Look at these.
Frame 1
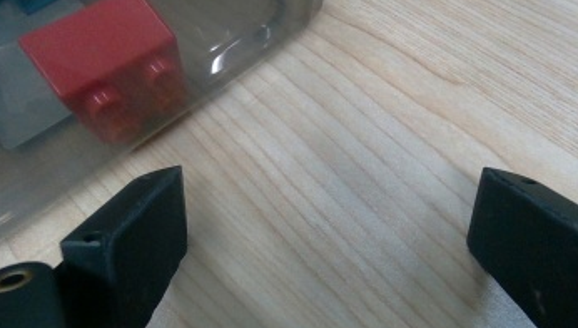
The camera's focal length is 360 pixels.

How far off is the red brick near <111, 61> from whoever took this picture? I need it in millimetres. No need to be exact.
89
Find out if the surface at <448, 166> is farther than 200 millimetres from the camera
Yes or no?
no
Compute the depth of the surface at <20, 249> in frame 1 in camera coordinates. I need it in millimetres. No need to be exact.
100
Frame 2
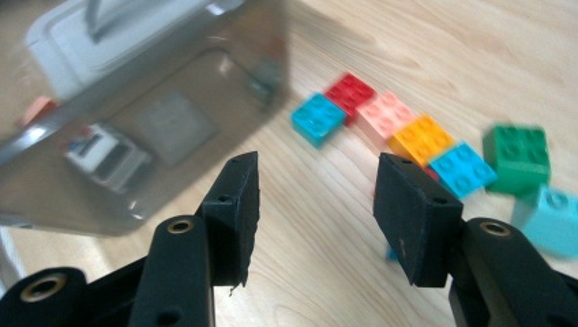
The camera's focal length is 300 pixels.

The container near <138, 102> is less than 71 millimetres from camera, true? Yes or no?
no
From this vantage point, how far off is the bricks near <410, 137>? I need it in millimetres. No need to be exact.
212
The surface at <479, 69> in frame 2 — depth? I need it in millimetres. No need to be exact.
255
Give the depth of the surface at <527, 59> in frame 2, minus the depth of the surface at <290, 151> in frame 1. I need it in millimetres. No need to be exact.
139
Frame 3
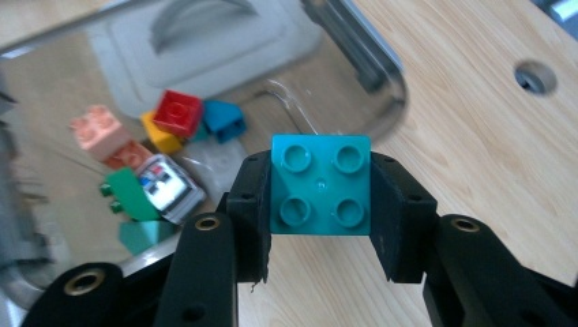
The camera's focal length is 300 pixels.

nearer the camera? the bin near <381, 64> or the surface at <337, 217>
surface at <337, 217>
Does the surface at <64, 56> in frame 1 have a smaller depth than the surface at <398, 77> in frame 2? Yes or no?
yes
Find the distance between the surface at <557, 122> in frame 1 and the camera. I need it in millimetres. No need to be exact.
119
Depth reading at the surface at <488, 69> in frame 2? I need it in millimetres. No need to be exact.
254
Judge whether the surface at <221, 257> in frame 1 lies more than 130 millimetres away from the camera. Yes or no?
no
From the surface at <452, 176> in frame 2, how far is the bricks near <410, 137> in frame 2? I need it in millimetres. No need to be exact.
38
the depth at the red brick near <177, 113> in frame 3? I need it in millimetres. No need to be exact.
252
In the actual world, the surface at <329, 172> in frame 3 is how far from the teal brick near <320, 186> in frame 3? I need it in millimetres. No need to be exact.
5
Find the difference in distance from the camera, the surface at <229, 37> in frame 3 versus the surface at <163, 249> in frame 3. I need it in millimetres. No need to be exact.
96
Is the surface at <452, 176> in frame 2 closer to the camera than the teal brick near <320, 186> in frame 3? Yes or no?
no
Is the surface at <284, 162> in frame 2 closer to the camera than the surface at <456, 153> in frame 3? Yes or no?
yes
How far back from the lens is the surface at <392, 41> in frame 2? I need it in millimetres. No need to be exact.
280
